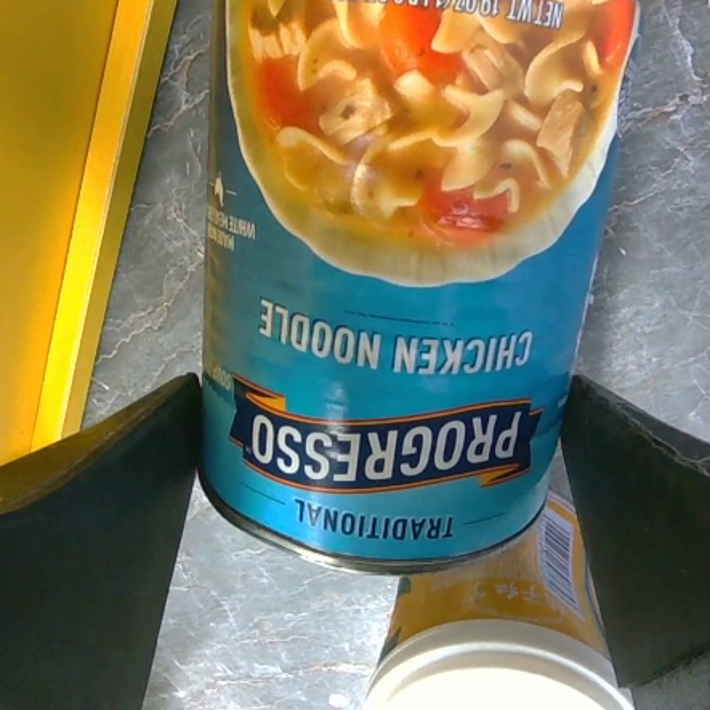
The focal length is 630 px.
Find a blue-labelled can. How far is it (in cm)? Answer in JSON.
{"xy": [417, 100], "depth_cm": 9.0}
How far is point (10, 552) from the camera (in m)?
0.07
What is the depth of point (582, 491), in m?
0.13
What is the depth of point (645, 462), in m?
0.10
